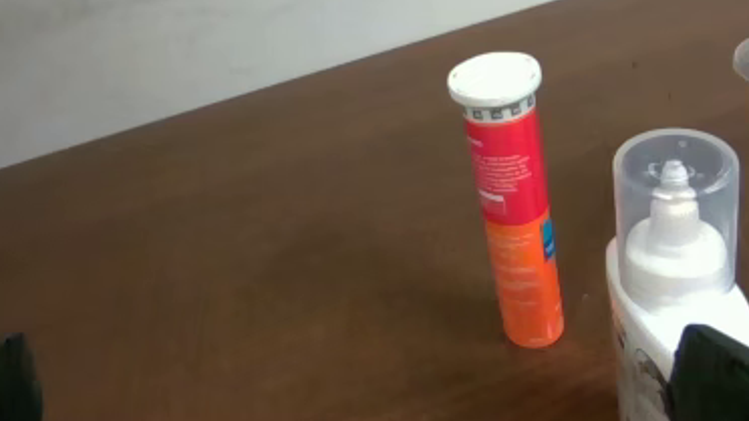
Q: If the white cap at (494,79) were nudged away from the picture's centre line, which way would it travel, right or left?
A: right
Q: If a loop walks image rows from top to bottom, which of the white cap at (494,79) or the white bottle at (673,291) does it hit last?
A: the white bottle
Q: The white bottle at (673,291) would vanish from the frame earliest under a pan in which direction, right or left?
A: left
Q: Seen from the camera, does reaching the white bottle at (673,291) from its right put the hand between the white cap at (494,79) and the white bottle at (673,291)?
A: no
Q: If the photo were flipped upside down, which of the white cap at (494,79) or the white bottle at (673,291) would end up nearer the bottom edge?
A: the white cap
